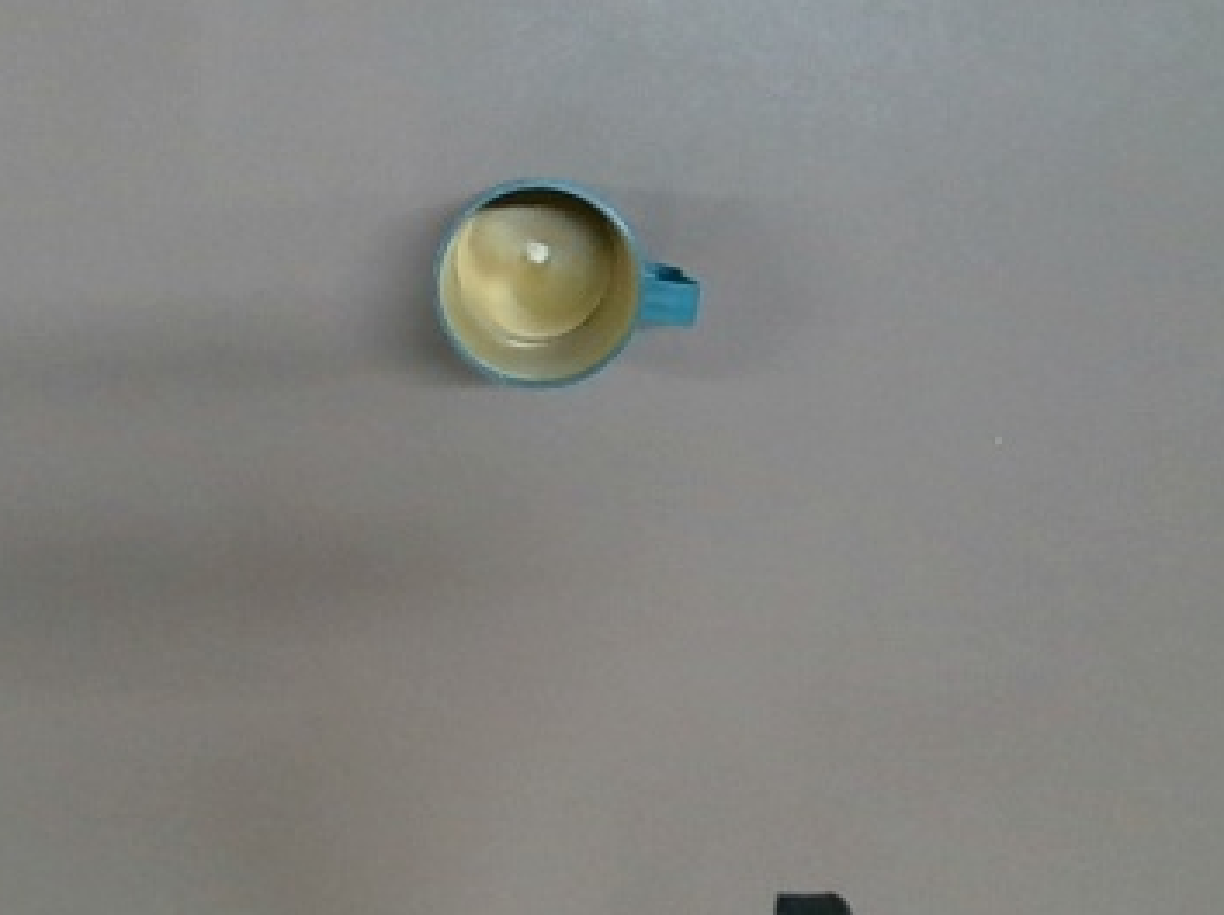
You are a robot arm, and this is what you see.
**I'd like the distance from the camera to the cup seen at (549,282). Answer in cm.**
62.2cm

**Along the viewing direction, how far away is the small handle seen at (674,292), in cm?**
59.8cm

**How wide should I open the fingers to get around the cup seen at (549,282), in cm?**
9.5cm

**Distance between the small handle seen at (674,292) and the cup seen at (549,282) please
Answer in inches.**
2.4in

